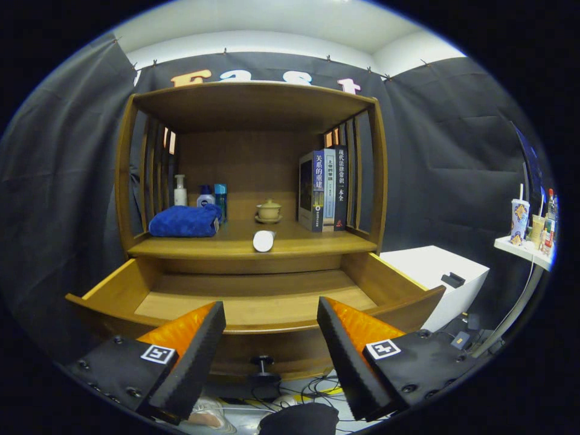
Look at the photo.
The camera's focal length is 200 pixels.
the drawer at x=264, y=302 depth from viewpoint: 38 centimeters
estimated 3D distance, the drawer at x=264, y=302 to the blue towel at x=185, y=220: 29 centimeters
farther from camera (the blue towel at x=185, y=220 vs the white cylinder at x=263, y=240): the blue towel
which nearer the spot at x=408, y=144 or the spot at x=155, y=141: the spot at x=155, y=141
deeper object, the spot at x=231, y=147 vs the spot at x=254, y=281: the spot at x=231, y=147
